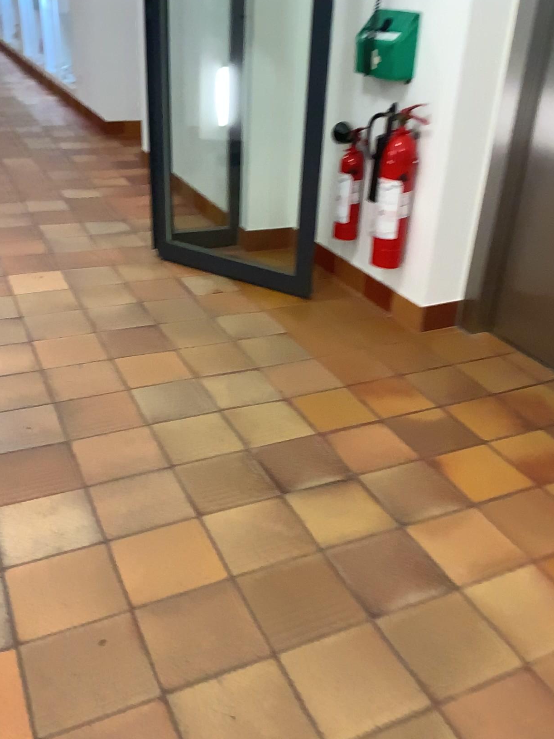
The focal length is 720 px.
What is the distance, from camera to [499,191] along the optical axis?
290 cm

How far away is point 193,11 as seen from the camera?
13.3ft

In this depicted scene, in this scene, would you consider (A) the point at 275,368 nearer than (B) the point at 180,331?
Yes

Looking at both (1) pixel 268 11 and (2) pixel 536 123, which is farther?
(1) pixel 268 11

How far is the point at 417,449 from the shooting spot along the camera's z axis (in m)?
2.33

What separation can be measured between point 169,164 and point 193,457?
9.90 ft

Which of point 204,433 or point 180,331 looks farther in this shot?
point 180,331

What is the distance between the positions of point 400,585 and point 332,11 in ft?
7.91

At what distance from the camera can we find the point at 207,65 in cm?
423

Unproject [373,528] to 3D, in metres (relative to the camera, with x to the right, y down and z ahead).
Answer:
(0.27, 0.44, 1.98)

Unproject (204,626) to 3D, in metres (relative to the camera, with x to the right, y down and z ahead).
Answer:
(-0.17, 0.59, 1.66)

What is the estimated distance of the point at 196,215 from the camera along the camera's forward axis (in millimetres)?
4223

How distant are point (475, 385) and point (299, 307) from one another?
3.04ft

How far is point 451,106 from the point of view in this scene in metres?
2.76

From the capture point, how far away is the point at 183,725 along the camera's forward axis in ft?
4.71

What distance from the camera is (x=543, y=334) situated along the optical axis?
9.60 ft

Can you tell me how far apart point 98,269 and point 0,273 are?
46cm

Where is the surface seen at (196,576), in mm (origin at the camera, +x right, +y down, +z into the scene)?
(-197, 508, 1791)

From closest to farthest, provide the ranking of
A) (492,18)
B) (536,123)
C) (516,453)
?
1. (516,453)
2. (492,18)
3. (536,123)

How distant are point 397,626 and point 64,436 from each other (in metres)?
1.21

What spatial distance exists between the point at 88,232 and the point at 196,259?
757 mm

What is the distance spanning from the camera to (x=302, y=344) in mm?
2965

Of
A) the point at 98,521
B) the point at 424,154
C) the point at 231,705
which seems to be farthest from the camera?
the point at 424,154
